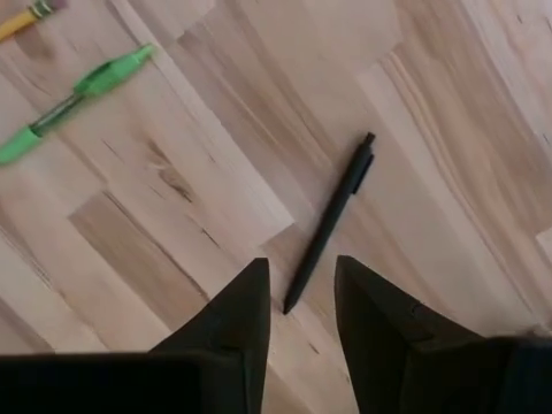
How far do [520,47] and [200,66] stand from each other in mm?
202

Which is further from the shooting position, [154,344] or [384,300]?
[154,344]

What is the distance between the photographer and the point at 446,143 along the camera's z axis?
0.251 meters

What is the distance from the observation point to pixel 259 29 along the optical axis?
0.233m

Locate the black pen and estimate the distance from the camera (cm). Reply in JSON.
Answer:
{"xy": [329, 224], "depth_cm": 26.0}

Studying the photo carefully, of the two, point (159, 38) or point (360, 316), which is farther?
point (159, 38)

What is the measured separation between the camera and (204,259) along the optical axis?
0.891 feet

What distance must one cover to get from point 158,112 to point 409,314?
220 millimetres

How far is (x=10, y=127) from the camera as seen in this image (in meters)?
0.247

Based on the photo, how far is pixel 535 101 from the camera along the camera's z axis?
0.244 m

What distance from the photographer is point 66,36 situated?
9.16 inches

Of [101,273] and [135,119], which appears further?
[101,273]

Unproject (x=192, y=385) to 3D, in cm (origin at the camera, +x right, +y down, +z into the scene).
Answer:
(-0.8, 1.7, 3.5)

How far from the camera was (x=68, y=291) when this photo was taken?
10.94 inches

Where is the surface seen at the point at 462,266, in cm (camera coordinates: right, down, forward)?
(13.5, 4.3, 27.2)

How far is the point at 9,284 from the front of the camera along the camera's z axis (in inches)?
10.89

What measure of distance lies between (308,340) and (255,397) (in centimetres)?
22.8

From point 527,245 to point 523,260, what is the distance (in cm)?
1.1
